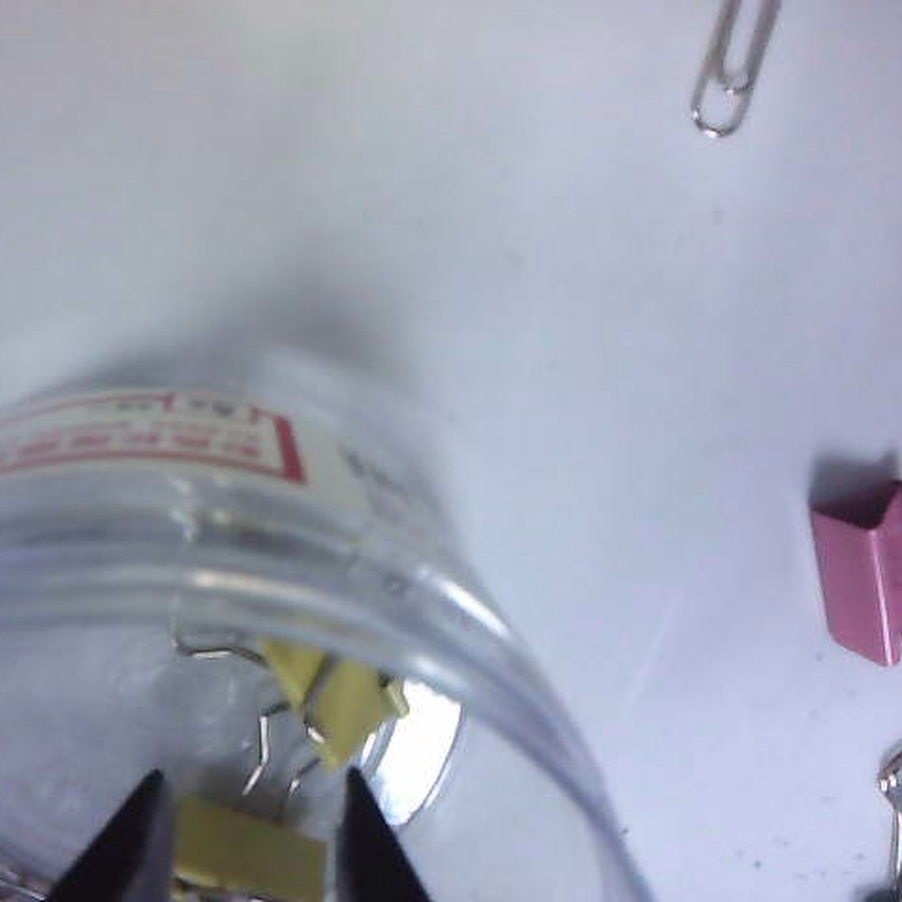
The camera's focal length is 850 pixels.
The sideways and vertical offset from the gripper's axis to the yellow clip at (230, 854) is 0.9 centimetres left and 4.2 centimetres down.
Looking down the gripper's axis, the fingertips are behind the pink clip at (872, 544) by 4.5 centimetres.
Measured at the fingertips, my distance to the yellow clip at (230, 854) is 4.6 centimetres.
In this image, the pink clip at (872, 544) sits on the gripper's right.
